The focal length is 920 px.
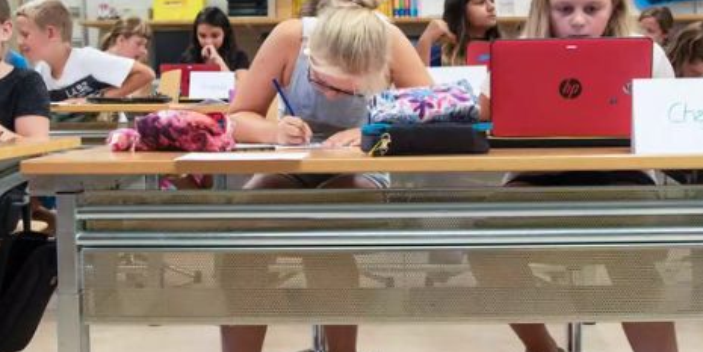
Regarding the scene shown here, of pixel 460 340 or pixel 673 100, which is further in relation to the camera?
pixel 460 340

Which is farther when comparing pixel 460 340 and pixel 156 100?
pixel 156 100

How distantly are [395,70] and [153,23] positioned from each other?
4.58m

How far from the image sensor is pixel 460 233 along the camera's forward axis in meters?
1.52

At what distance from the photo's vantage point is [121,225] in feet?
5.20

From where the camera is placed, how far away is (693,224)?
60.9 inches

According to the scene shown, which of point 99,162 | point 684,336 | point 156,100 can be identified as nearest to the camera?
point 99,162

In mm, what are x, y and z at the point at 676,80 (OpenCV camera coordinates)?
(527, -154, 1487)

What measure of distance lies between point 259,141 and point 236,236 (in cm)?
40

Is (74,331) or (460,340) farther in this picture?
(460,340)

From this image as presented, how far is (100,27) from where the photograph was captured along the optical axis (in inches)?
255

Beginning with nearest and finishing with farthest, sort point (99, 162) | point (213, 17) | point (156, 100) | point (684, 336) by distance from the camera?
point (99, 162)
point (684, 336)
point (156, 100)
point (213, 17)

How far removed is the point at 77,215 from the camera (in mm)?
1566

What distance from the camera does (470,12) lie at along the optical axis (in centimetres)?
298

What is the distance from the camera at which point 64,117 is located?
11.7 ft

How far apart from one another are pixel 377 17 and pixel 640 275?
2.32ft

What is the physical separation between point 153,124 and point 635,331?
951 mm

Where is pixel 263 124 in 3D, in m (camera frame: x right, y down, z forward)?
(-0.18, -0.11, 1.92)

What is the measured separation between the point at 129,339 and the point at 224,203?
132 centimetres

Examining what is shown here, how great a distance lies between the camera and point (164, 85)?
3821 mm

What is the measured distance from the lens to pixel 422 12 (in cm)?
608

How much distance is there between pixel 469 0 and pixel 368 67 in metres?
1.29

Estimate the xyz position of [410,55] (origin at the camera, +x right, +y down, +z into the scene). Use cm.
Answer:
(13, -26, 196)
